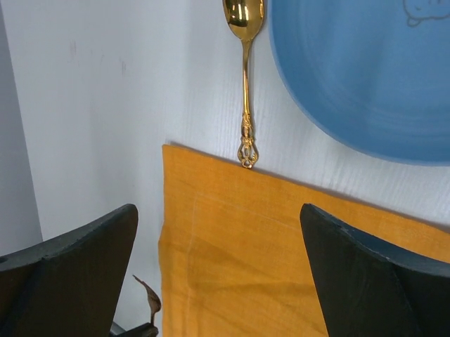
Robot, how far forward along the gripper's pointing direction is the plate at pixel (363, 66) from your fingertips (cm)? Number only.

9.4

Whether the plate is to the gripper's right. Answer yes or no.

Yes.

The gripper needs to line up with the spoon at pixel (244, 14); what side-to-side move does that take (cm)? Number only. Count left as positive.

-1.9

Which way must you shift to be aligned with the cloth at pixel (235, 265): left or right?

right

Along the approach direction, how far must the gripper still advance to reach the cloth (cm)? Number only.

3.4

